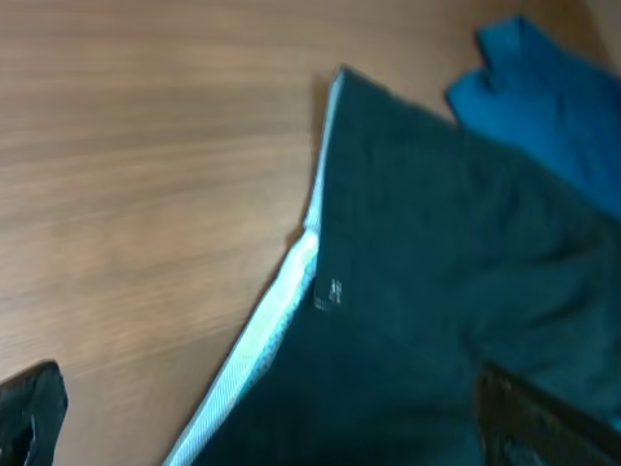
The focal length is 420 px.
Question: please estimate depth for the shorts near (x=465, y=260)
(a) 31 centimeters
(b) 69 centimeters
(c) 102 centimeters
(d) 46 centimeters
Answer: (d) 46 centimeters

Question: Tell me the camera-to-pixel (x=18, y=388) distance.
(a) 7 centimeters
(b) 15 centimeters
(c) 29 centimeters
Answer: (a) 7 centimeters

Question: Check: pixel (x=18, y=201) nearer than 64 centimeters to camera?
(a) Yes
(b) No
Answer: (a) Yes

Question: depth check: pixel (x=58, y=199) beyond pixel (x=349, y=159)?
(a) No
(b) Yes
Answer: (a) No

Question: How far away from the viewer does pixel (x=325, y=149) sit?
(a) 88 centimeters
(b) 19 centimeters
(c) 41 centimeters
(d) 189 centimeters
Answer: (c) 41 centimeters

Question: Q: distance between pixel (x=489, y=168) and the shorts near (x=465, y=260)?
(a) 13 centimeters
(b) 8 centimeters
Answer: (a) 13 centimeters

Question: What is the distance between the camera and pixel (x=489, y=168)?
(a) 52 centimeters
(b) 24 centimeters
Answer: (a) 52 centimeters

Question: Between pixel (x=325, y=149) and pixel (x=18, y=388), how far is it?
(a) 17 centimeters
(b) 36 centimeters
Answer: (b) 36 centimeters

